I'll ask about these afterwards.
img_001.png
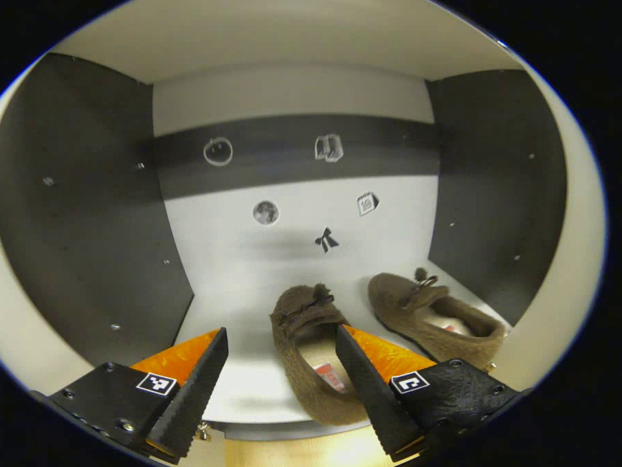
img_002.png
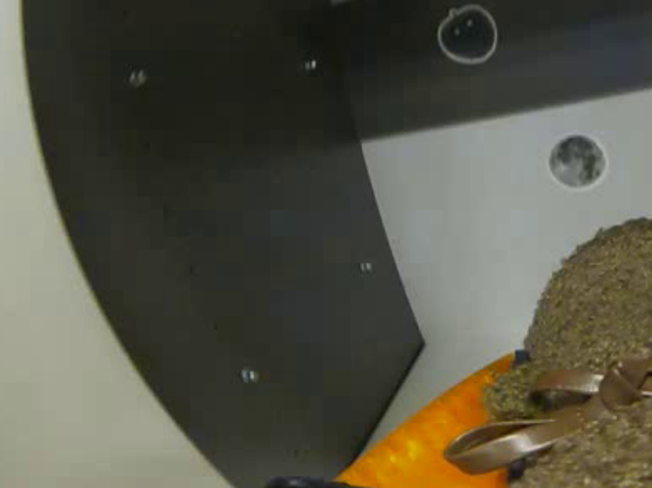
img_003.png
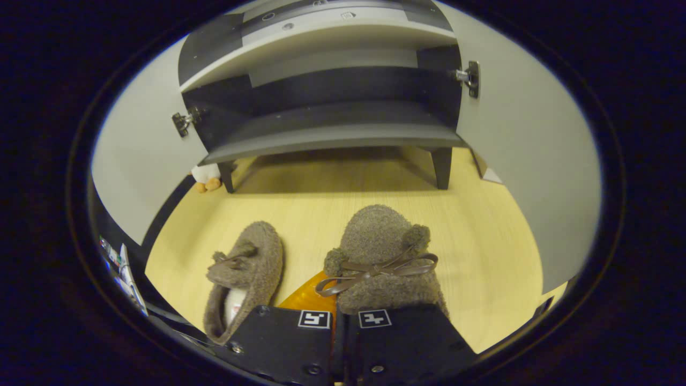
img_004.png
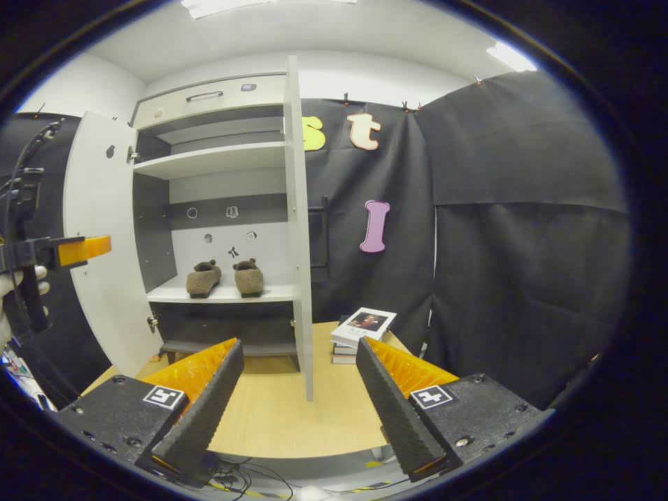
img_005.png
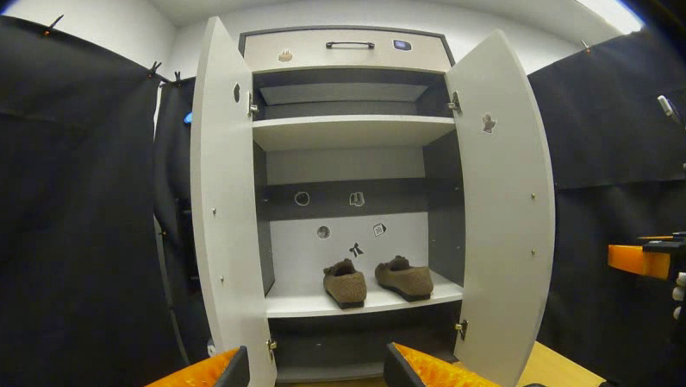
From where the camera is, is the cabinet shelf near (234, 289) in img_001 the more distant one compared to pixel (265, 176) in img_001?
Yes.
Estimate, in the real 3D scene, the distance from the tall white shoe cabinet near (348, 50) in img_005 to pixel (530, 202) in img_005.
Close to 22 inches.
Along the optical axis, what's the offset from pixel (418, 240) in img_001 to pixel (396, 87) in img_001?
Close to -6 inches.
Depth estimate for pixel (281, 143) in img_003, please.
9 inches from the camera.
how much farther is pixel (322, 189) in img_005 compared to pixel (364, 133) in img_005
Approximately 6 inches.
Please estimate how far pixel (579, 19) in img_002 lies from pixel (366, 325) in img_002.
About 11 inches.
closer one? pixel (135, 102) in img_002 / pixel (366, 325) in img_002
The nearer one is pixel (135, 102) in img_002.
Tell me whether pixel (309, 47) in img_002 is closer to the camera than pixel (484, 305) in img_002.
Yes.
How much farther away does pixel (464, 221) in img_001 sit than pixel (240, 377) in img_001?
5 inches farther.
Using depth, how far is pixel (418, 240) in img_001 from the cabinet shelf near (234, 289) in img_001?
About 15 inches, straight-line.
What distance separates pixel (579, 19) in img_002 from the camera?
The depth is 12 inches.
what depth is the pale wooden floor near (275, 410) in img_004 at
It's roughly 18 inches from the lens.
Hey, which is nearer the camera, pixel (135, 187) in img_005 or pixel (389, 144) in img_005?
Pixel (389, 144) in img_005, it seems.
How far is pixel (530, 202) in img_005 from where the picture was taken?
That's 15 inches.
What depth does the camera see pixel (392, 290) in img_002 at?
Roughly 17 inches from the viewpoint.
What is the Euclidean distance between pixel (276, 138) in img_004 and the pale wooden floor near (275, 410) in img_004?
Straight line: 40 inches.
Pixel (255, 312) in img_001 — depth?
About 13 inches from the camera.
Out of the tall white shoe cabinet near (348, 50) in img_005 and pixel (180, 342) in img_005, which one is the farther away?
Pixel (180, 342) in img_005 is deeper.
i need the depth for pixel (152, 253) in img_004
Approximately 21 inches.
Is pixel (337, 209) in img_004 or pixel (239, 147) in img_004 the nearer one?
Pixel (239, 147) in img_004 is closer.
